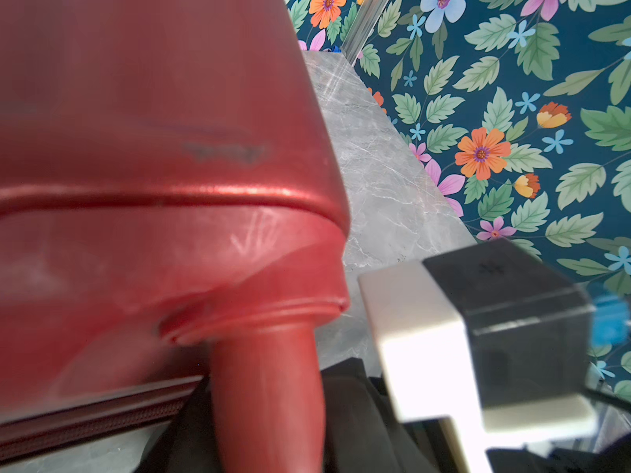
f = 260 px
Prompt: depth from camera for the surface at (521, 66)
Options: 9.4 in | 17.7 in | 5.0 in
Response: 17.7 in

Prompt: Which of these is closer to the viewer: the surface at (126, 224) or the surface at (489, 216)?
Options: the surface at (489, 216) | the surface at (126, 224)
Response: the surface at (126, 224)

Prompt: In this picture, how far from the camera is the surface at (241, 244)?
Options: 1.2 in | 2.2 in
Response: 2.2 in

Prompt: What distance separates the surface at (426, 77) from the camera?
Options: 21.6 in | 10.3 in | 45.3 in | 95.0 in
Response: 21.6 in

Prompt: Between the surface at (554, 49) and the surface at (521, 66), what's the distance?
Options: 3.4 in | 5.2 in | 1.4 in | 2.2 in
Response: 1.4 in

